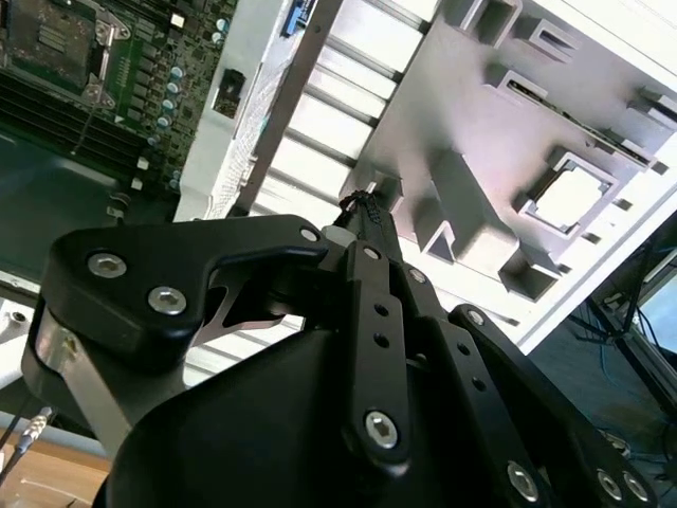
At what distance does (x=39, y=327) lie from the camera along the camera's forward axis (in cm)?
8.2

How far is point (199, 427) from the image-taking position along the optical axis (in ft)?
0.20

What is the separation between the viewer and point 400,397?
7.3 cm

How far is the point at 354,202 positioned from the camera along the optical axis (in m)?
0.17

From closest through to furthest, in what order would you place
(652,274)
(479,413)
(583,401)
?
(479,413) → (652,274) → (583,401)

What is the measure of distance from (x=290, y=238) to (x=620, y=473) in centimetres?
8.9

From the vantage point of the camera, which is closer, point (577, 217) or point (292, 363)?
point (292, 363)

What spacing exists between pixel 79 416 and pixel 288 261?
0.182 ft

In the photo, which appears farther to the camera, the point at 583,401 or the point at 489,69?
the point at 583,401

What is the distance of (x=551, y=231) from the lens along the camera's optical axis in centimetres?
37.6

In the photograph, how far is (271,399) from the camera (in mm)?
70

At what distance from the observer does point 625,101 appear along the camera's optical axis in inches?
12.81

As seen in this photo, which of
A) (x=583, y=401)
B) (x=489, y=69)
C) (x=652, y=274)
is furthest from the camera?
(x=583, y=401)

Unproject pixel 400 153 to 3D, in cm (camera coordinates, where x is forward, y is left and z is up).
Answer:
(35.6, -5.4, 8.2)

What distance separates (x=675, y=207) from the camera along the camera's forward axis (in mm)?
378

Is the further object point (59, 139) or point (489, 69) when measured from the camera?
point (59, 139)

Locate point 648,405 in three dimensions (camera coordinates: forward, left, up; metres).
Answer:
(1.702, -1.281, -0.638)

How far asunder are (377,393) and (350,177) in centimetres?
31.3

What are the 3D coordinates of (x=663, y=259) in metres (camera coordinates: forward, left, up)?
(1.109, -0.874, -0.025)

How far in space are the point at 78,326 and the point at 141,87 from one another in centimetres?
29.9

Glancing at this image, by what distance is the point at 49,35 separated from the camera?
30.3cm

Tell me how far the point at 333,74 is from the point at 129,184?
0.652ft
